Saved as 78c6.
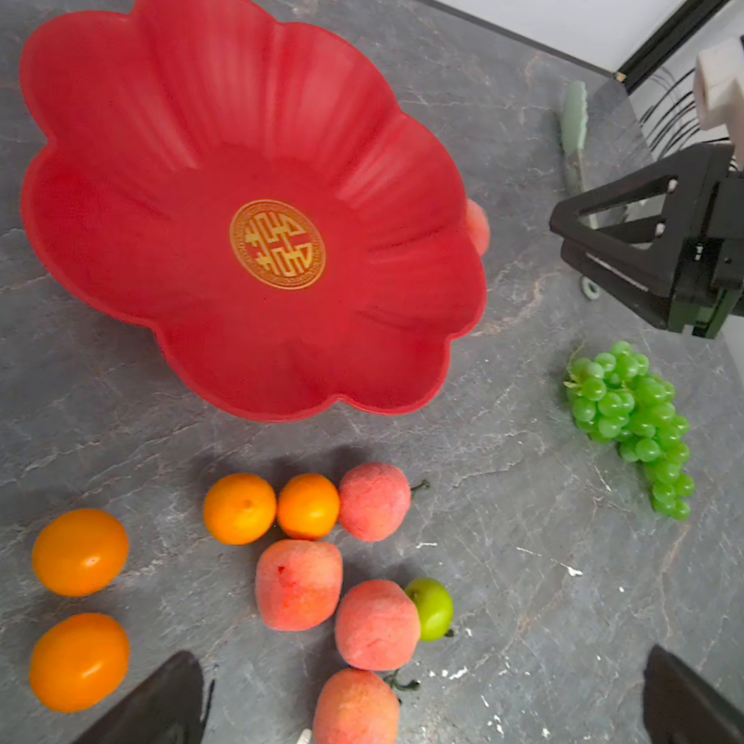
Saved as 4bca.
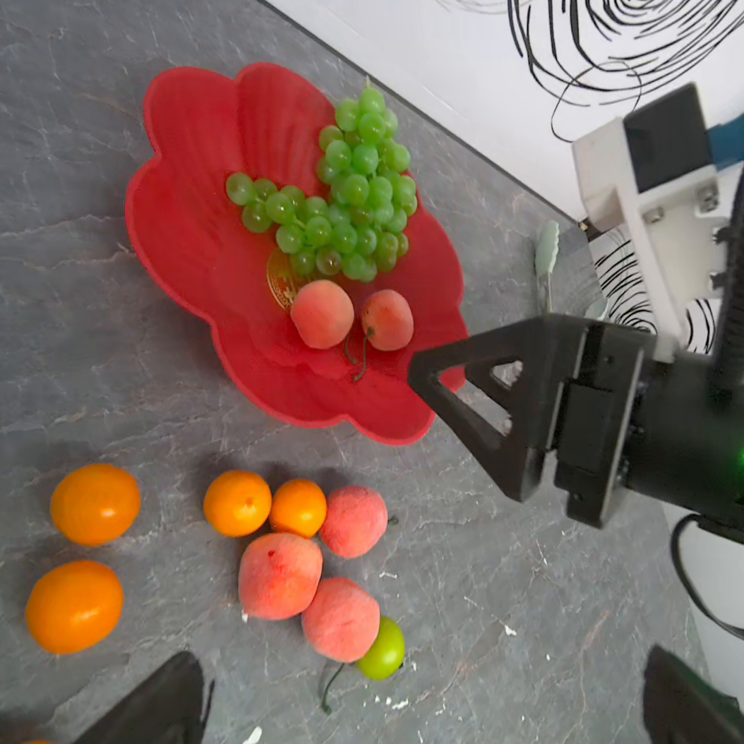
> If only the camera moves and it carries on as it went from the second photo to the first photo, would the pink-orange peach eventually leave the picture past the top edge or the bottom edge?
The bottom edge
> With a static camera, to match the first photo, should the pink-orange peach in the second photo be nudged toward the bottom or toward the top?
Toward the bottom
